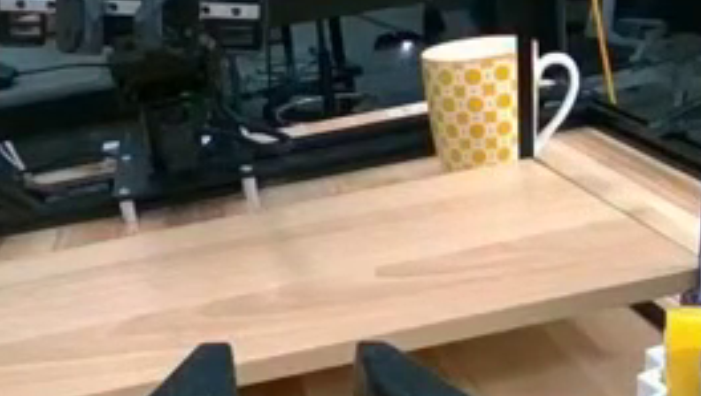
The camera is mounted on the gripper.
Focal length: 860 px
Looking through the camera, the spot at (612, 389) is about 42.7 centimeters away.
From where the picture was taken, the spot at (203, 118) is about 74.1 centimeters away.
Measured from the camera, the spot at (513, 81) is 64.9 centimeters away.
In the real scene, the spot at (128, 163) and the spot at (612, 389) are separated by 49.8 centimeters, point to point.
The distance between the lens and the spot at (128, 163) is 78.2 centimeters.
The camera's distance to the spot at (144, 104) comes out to 72.0 centimeters.
